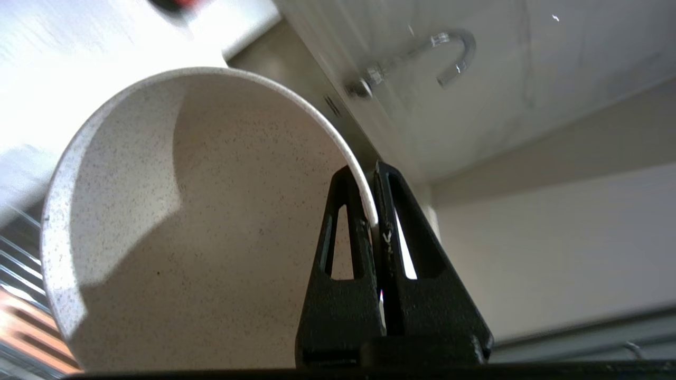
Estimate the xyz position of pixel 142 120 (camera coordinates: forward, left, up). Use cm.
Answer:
(15.5, 8.9, 3.5)

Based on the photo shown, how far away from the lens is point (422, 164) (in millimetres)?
1111

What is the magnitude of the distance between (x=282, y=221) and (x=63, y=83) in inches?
9.04

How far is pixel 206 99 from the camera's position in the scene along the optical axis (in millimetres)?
151

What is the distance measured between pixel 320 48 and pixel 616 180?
30.53 inches

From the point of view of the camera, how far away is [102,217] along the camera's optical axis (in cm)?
16.4

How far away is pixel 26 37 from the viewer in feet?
0.839

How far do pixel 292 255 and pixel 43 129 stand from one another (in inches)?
8.21

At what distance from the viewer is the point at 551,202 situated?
801mm

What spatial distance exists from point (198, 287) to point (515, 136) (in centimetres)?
105.3

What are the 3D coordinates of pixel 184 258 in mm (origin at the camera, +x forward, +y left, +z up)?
(181, 81, -33)

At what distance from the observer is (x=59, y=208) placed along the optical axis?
153 millimetres

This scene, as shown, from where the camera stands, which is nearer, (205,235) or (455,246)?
(205,235)

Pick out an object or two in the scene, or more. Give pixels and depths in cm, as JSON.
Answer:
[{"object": "cream-white speckled bowl", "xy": [201, 221], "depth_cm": 18.3}]

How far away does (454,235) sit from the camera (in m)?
0.909

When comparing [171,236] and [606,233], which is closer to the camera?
[171,236]

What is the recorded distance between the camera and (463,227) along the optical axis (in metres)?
0.908

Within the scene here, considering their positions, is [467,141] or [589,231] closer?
[589,231]
